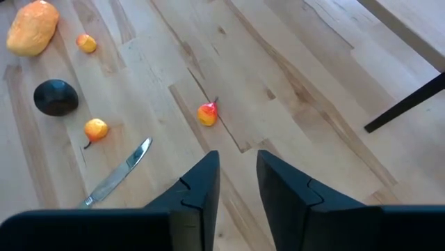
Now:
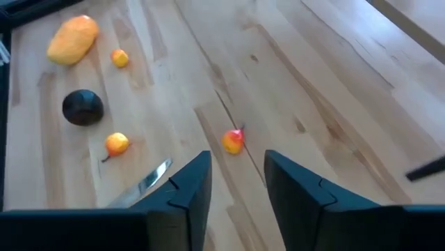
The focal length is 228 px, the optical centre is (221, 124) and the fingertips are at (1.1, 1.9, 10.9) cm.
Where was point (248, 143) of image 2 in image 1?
[222, 114]
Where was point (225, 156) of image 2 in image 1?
[202, 129]
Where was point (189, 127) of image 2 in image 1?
[165, 106]
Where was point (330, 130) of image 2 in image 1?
[298, 95]
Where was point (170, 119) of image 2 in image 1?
[146, 100]
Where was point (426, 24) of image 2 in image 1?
out of view
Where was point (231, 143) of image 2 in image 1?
[206, 116]
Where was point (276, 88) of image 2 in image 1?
[245, 59]
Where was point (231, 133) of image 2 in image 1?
[205, 107]
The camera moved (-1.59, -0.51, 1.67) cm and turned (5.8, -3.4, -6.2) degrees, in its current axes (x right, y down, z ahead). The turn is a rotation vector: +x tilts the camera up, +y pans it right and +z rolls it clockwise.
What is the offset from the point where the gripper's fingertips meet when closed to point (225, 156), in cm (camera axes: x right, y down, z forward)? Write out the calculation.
In image 1: (202, 129)
Lens distortion: small
Corrected for the turn = (202, 129) rotated by (-5.8, 3.4, 6.2) degrees = (214, 151)
Shift in x = 214 − 225 = -11 px
Pixels from centre = 214 − 221 = -7 px
Depth = (focal length × move right − pixels from centre × move ahead) / shift = (228 × (-1.59) − (-7) × 1.67) / (-11) = (-362.52 − (-11.69)) / (-11) = -350.83 / (-11) = 31.9 cm
Right of the camera = (x − centre x) × depth / focal length = (225 − 221) × 31.9 / 228 = 0.6 cm
Down from the camera = (y − centre y) × depth / focal length = (156 − 124) × 31.9 / 228 = 4.5 cm
From the fingertips = (right, down, depth) − fingertips = (0.6, 4.5, 31.9) − (1.1, 1.9, 10.9) = (-0.5, 2.6, 21.0) cm
Between the fingers? no
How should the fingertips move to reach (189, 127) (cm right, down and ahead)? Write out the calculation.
In image 1: (165, 106)
Lens distortion: small
Corrected for the turn = (165, 106) rotated by (-5.8, 3.4, 6.2) degrees = (180, 124)
Shift in x = 180 − 189 = -9 px, too small to triangulate
Estimated depth ≈ 34.6 cm
Right of the camera = (x − centre x) × depth / focal length = (189 − 221) × 34.6 / 228 = -4.9 cm
Down from the camera = (y − centre y) × depth / focal length = (127 − 124) × 34.6 / 228 = 0.5 cm
From the fingertips = (right, down, depth) − fingertips = (-4.9, 0.5, 34.6) − (1.1, 1.9, 10.9) = (-6.0, -1.4, 23.7) cm
Between the fingers? no
